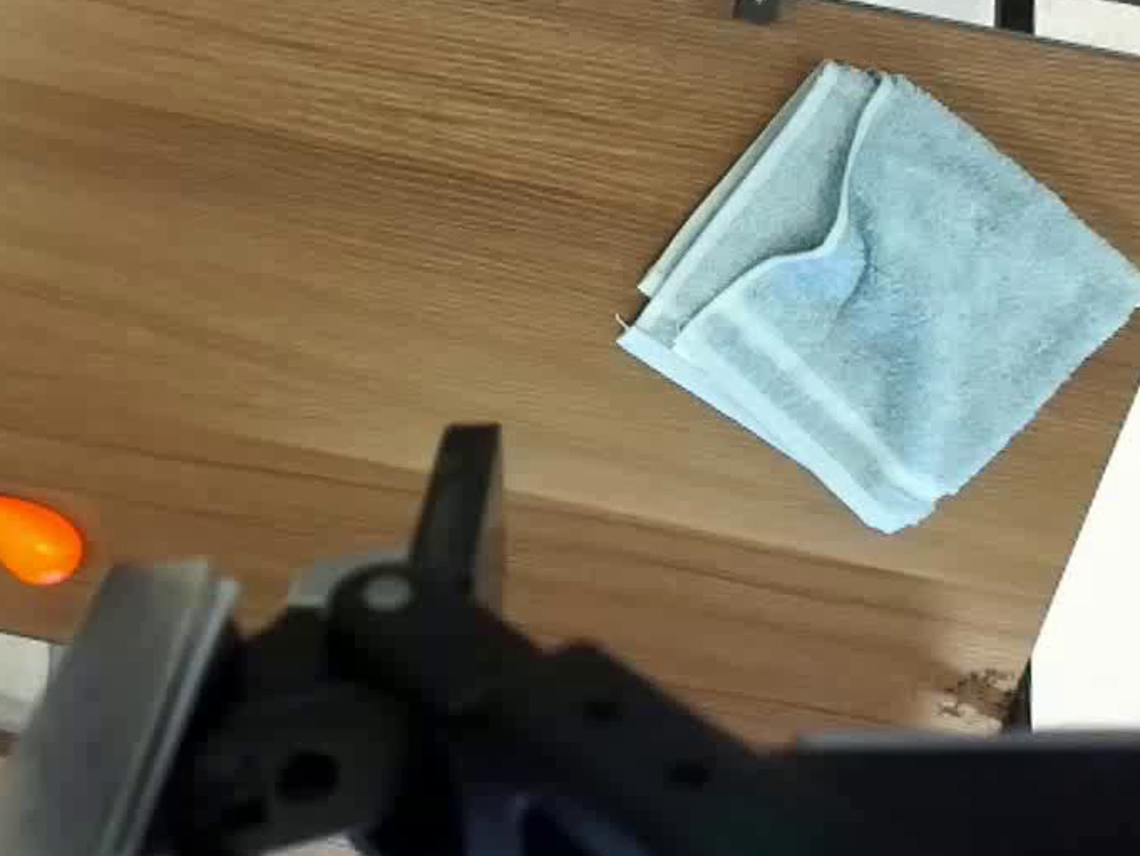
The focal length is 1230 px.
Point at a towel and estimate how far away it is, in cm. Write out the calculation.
Position in the image: (953, 277)
Endpoints: (724, 179), (1028, 423)
Apparent size = √((1028 - 724)² + (423 - 179)²) = 390 px
Actual size ≈ 18.3 cm
Distance = focal length × actual size / apparent size = 1230 × 18.3 / 390 = 57.7 cm
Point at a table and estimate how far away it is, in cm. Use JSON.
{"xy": [235, 193], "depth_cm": 59.5}
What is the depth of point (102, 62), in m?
0.57
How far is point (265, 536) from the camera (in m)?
0.68
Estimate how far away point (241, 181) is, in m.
0.59
